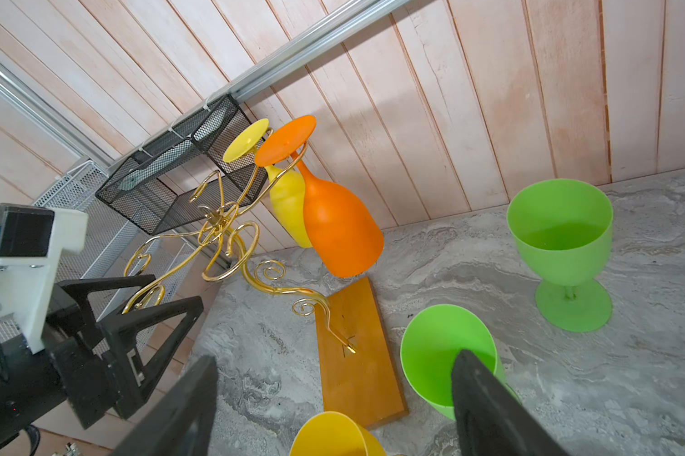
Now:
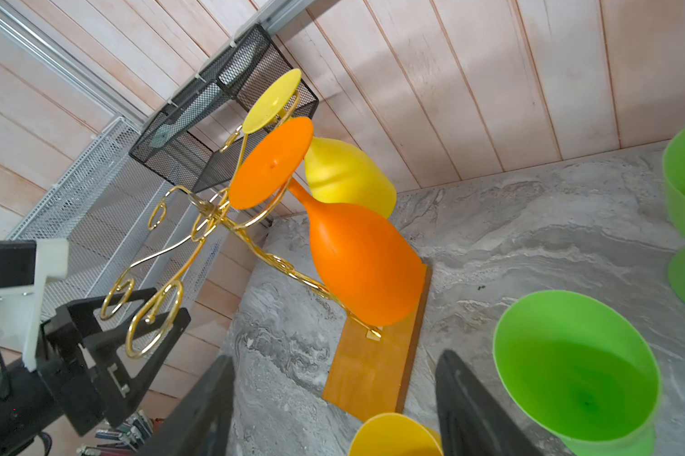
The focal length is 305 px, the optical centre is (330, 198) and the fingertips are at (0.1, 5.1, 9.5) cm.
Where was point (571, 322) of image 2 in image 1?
[456, 331]
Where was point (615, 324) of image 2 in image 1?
[478, 327]
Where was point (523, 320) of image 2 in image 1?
[422, 332]
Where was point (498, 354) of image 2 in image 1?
[405, 362]
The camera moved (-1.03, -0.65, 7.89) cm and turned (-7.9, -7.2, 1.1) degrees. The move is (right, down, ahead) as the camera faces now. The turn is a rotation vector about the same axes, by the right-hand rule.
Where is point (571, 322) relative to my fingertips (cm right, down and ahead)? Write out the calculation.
Match in image 1: (456, 331)
Lens distortion: small
With the camera's turn undone = (456, 331) rotated by (7.9, 7.2, -1.1) degrees = (498, 287)
Parallax in x = 498 - 571 = -73 px
Pixels from centre = 498 - 330 = 168 px
Depth = (focal length · move right - pixels from centre · move ahead) / parallax = (305 · (-1.03) - 168 · 7.89) / (-73) = (-314.15 - 1325.52) / (-73) = -1639.67 / (-73) = 22.5 cm
Right of the camera ≈ 17.8 cm
Down from the camera ≈ 8.6 cm
From the fingertips = (right, down, depth) - fingertips = (17.8, 8.6, 22.5) - (0.1, 5.1, 9.5) = (17.7, 3.5, 13.0) cm
Between the fingers? no
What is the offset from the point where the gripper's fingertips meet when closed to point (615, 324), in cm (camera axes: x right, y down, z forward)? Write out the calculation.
Match in image 1: (478, 327)
Lens distortion: small
With the camera's turn undone = (478, 327) rotated by (7.9, 7.2, -1.1) degrees = (522, 284)
Parallax in x = 522 - 615 = -93 px
Pixels from centre = 522 - 330 = 192 px
Depth = (focal length · move right - pixels from centre · move ahead) / parallax = (305 · (-1.03) - 192 · 7.89) / (-93) = (-314.15 - 1514.88) / (-93) = -1829.03 / (-93) = 19.7 cm
Right of the camera ≈ 18.5 cm
Down from the camera ≈ 7.6 cm
From the fingertips = (right, down, depth) - fingertips = (18.5, 7.6, 19.7) - (0.1, 5.1, 9.5) = (18.4, 2.5, 10.2) cm
Between the fingers? no
